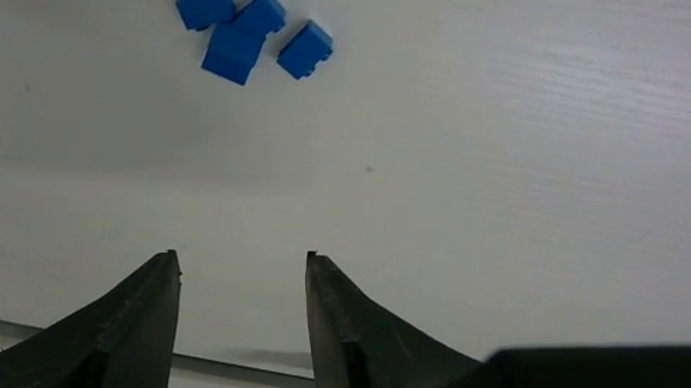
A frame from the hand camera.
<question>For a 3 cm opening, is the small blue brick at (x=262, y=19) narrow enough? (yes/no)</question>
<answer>Yes.</answer>
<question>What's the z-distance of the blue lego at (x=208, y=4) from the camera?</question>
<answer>~16.9 cm.</answer>
